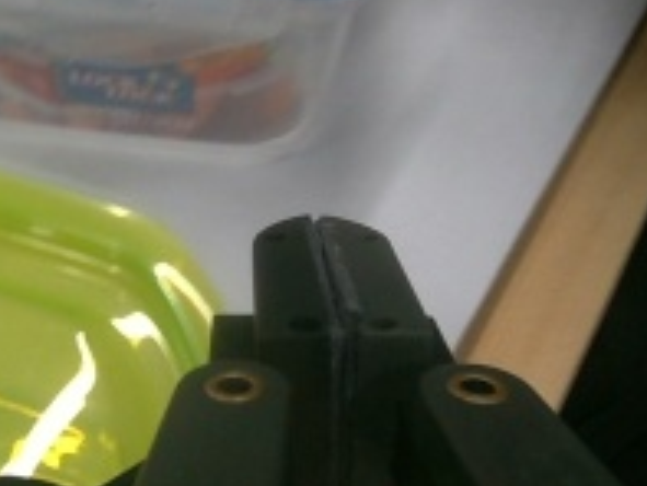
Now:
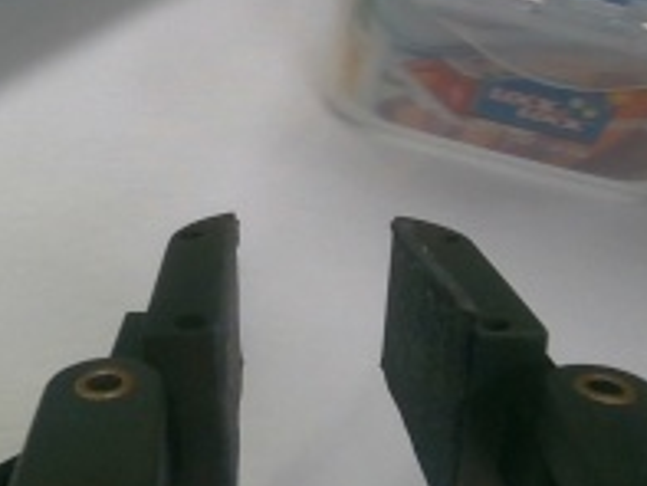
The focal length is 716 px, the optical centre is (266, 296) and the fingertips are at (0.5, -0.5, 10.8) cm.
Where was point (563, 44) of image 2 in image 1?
[93, 22]
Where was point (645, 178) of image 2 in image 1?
[265, 139]
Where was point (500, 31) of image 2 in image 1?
[30, 16]
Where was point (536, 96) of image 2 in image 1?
[115, 75]
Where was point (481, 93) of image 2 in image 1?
[61, 79]
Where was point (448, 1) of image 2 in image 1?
out of view
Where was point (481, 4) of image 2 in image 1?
out of view
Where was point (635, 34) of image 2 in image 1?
[147, 5]
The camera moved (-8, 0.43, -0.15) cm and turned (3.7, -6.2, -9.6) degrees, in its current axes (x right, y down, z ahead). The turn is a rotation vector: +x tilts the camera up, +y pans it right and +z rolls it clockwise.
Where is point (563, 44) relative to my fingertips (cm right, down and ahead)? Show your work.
Same point in image 1: (93, 22)
Lens distortion: small
Without the rotation = (93, 22) rotated by (-3.7, 6.2, 9.6) degrees = (218, 60)
Disparity in x = 218 - 563 = -345 px
Pixels from centre = 218 - 266 = -48 px
Depth = (focal length * move right - pixels from centre * move ahead) / disparity = (716 * (-8) - (-48) * (-0.15)) / (-345) = (-5728 - 7.2) / (-345) = -5735.2 / (-345) = 16.6 cm
Right of the camera = (x - centre x) * depth / focal length = (563 - 266) * 16.6 / 716 = 6.9 cm
Down from the camera = (y - centre y) * depth / focal length = (44 - 296) * 16.6 / 716 = -5.8 cm
From the fingertips = (right, down, depth) - fingertips = (6.9, -5.8, 16.6) - (0.5, -0.5, 10.8) = (6.4, -5.3, 5.8) cm
Would closing now pinch that exact spot? no
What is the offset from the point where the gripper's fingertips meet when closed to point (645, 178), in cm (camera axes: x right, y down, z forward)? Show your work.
Same point in image 1: (265, 139)
Lens distortion: small
Without the rotation = (265, 139) rotated by (-3.7, 6.2, 9.6) degrees = (364, 194)
Disparity in x = 364 - 645 = -281 px
Pixels from centre = 364 - 266 = 98 px
Depth = (focal length * move right - pixels from centre * move ahead) / disparity = (716 * (-8) - 98 * (-0.15)) / (-281) = (-5728 - (-14.7)) / (-281) = -5713.3 / (-281) = 20.3 cm
Right of the camera = (x - centre x) * depth / focal length = (645 - 266) * 20.3 / 716 = 10.7 cm
Down from the camera = (y - centre y) * depth / focal length = (178 - 296) * 20.3 / 716 = -3.3 cm
From the fingertips = (right, down, depth) - fingertips = (10.7, -3.3, 20.3) - (0.5, -0.5, 10.8) = (10.2, -2.8, 9.5) cm
Would closing now pinch that exact spot? no
